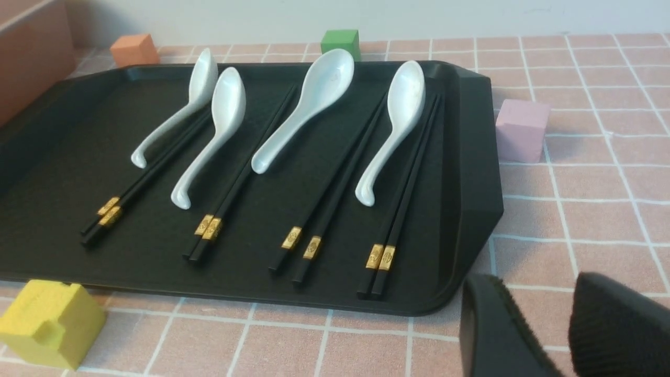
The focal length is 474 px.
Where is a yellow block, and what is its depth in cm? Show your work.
Position in the image: (50, 322)
Edges: (17, 295), (87, 350)
Size in the image = sqrt((87 - 17)^2 + (350 - 295)^2) = 89 px
Real size: about 4.8 cm
Depth = focal length * real size / size in the image = 474 * 4.8 / 89 = 25.6 cm
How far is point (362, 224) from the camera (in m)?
0.326
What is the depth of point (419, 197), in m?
0.341
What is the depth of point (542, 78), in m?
0.457
